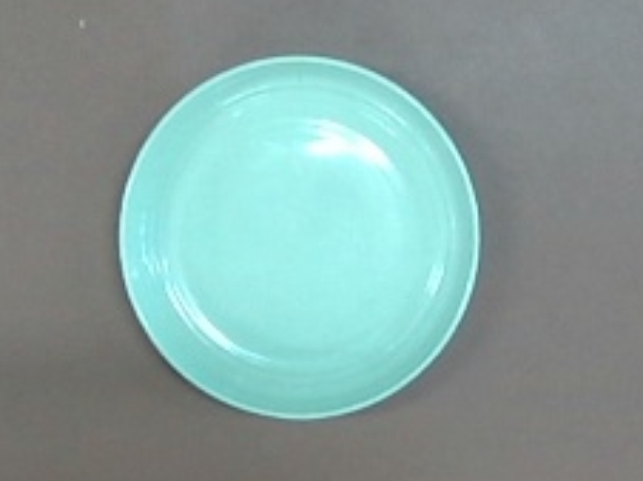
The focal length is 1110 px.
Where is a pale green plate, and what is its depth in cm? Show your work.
Position in the image: (297, 240)
Edges: (300, 55), (300, 419)
Span in the image = 419 - 55 = 364 px
Actual span ≈ 19.9 cm
Distance = focal length * actual span / span in the image = 1110 * 19.9 / 364 = 60.7 cm
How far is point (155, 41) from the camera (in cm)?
61.0
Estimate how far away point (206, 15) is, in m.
0.606
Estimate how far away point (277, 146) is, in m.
0.615
